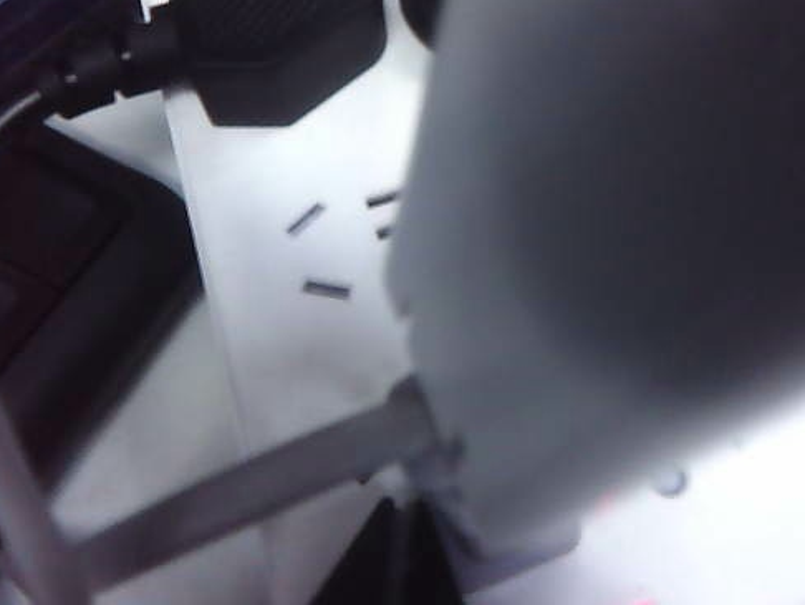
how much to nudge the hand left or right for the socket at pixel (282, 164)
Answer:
Seen from the wrist camera, the socket at pixel (282, 164) is offset from the fingertips by 2.6 cm to the left.
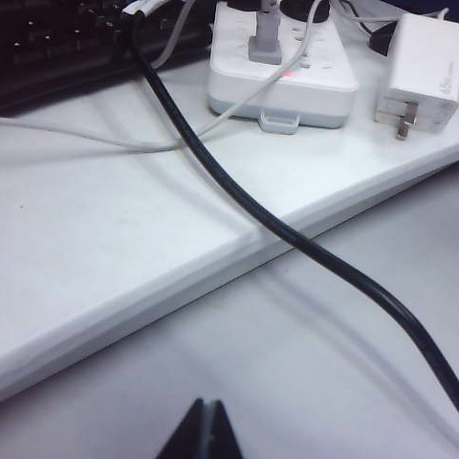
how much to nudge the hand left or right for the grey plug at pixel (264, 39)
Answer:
Seen from the wrist camera, the grey plug at pixel (264, 39) is offset from the fingertips by 1.5 cm to the right.
